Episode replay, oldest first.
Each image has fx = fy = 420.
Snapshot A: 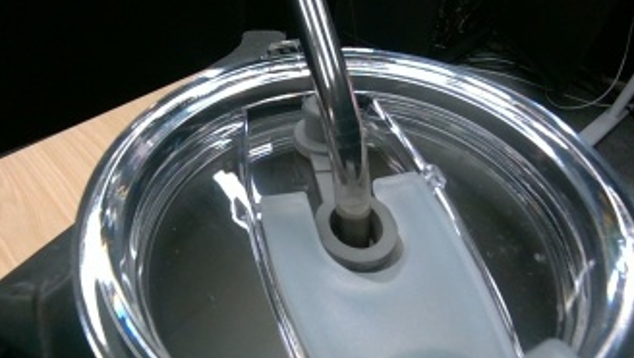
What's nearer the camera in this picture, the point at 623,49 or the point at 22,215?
The point at 22,215.
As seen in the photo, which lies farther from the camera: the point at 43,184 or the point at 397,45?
The point at 397,45.
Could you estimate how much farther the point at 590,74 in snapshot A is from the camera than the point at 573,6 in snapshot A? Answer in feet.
1.2 ft.
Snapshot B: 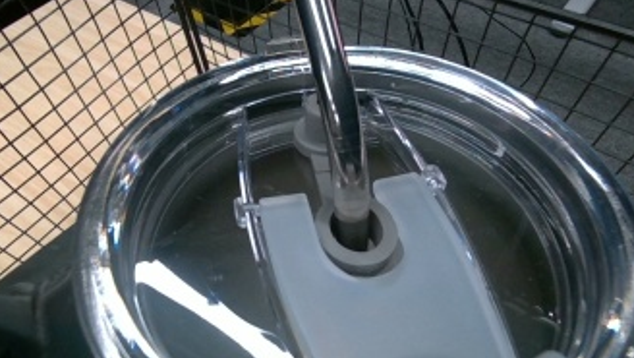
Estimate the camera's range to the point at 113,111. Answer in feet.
1.1 ft.
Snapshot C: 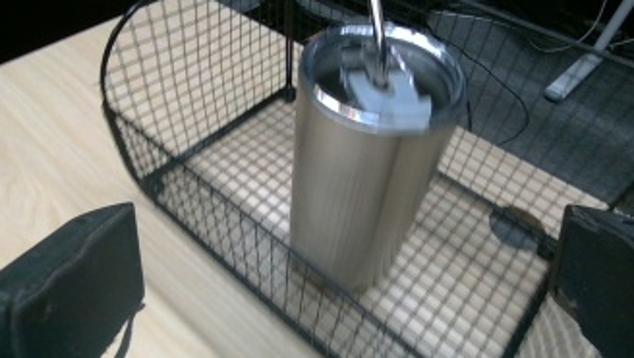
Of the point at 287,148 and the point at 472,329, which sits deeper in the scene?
The point at 287,148.
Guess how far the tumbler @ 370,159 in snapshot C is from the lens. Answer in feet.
0.7 ft.
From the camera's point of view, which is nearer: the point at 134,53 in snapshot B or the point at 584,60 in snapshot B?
The point at 134,53 in snapshot B.
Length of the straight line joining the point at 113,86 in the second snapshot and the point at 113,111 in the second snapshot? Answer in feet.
0.1 ft.
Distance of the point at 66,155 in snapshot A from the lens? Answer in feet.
1.7 ft.
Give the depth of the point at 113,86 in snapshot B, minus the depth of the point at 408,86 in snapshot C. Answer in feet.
0.5 ft.
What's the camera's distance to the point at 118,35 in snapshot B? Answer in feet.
1.3 ft.
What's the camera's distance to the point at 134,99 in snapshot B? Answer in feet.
1.1 ft.
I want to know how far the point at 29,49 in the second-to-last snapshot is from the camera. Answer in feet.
1.3 ft.
